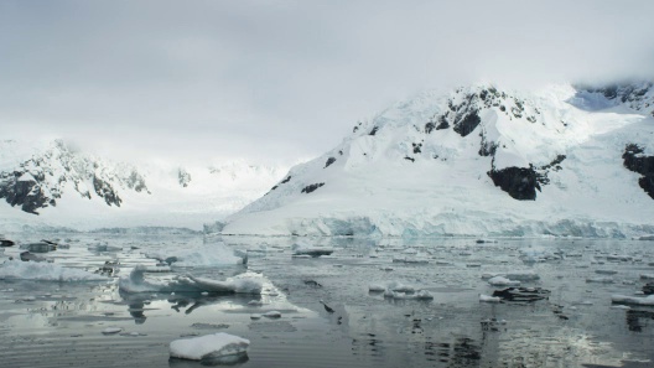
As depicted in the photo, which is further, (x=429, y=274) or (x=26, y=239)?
(x=26, y=239)

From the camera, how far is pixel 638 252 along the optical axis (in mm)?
41834

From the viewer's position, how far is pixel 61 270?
706 inches

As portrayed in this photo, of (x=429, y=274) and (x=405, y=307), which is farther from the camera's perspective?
(x=429, y=274)

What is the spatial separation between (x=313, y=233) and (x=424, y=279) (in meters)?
54.4

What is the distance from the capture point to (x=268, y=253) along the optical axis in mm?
37953

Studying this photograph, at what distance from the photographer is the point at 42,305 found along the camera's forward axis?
42.4 ft

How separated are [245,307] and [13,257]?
795 inches

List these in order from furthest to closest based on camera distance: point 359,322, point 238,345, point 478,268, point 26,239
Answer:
point 26,239
point 478,268
point 359,322
point 238,345

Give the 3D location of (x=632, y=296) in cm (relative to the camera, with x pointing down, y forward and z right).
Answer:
(297, 1540, 802)

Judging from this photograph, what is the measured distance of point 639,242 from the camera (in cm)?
6137

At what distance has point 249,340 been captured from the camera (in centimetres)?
965

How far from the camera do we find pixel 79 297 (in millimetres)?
14286

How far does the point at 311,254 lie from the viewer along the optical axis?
3558 cm

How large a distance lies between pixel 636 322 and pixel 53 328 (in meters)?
11.6

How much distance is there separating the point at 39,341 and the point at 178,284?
656 centimetres

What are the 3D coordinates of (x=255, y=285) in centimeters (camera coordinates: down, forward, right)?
(279, 1568, -195)

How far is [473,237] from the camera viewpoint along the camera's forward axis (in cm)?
7168

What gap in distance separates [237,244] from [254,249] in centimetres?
741

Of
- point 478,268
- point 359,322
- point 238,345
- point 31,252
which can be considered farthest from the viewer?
point 31,252

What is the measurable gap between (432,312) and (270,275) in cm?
990

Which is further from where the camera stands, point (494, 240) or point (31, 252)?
point (494, 240)

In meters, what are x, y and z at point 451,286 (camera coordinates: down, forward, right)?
(3.30, 18.54, 3.97)
